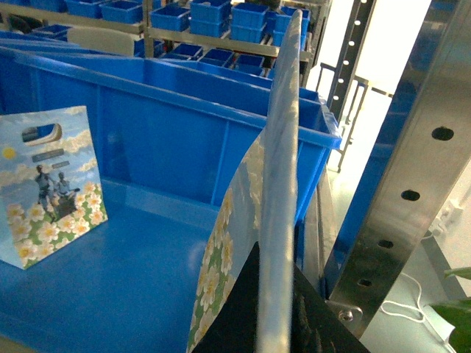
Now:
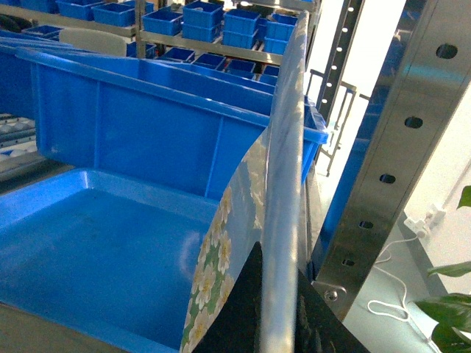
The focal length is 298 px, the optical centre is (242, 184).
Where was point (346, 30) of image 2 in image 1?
[359, 23]
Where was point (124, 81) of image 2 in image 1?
[125, 85]
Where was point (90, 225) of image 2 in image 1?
[92, 237]
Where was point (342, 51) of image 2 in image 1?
[355, 46]
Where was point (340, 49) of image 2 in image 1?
[352, 43]
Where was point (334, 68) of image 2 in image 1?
[346, 63]
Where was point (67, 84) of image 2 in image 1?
[67, 88]
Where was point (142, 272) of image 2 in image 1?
[145, 289]
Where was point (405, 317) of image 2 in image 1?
[421, 318]
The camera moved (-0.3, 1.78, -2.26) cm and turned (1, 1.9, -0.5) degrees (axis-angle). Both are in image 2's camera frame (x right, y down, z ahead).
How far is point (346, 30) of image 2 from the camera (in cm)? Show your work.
Same point in image 1: (359, 23)
Lens distortion: small
Without the rotation = (359, 23) rotated by (-1, -1.9, 0.5) degrees = (348, 33)
Disparity in y = 33 - 30 = 3 px, too small to triangulate
Depth: about 81.3 cm
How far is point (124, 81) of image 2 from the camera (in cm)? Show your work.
Same point in image 1: (125, 85)
Lens distortion: small
Without the rotation = (125, 85) rotated by (-1, -1.9, 0.5) degrees = (115, 88)
Disparity in x = 115 - 124 = -9 px, too small to triangulate
Depth: about 41.3 cm
